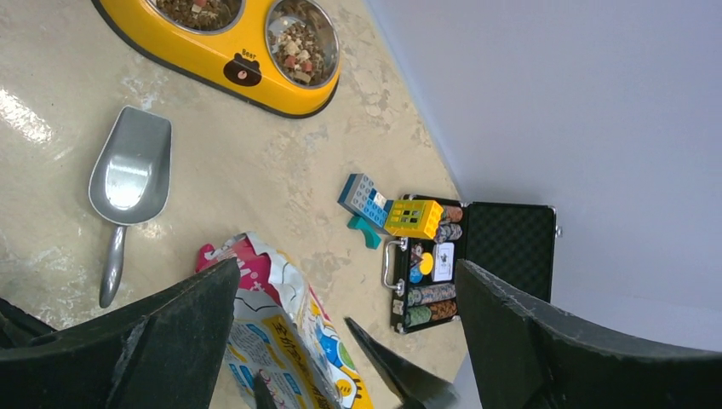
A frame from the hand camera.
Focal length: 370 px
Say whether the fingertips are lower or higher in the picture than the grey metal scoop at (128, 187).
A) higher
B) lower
B) lower
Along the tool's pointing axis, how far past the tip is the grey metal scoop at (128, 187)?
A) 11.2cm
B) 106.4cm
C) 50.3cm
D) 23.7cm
D) 23.7cm
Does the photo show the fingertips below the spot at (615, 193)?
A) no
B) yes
B) yes
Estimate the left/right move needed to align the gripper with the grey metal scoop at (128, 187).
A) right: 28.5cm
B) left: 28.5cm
B) left: 28.5cm
